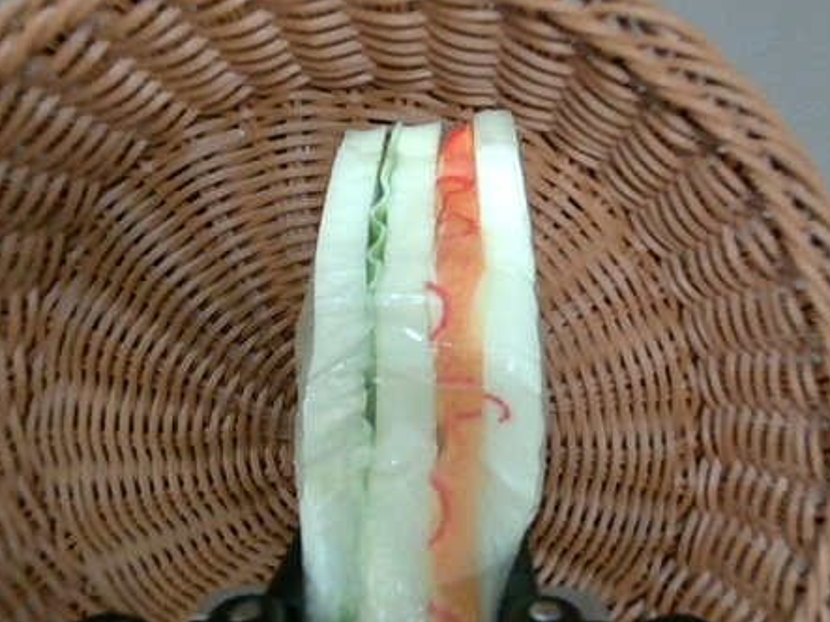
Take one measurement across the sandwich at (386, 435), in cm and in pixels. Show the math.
True size ~ 4.8 cm
Opposite edges: (296, 435), (544, 435)
Apparent size = 544 - 296 = 248 px
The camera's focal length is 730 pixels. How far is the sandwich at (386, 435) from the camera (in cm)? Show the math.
Distance from the camera = focal length * true size / apparent size = 730 * 4.8 / 248 = 14.1 cm
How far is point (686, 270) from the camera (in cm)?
22.2
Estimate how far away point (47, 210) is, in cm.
21.5
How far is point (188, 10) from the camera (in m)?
0.185
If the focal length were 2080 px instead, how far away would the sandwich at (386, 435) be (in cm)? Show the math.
Distance from the camera = focal length * true size / apparent size = 2080 * 4.8 / 248 = 40.3 cm
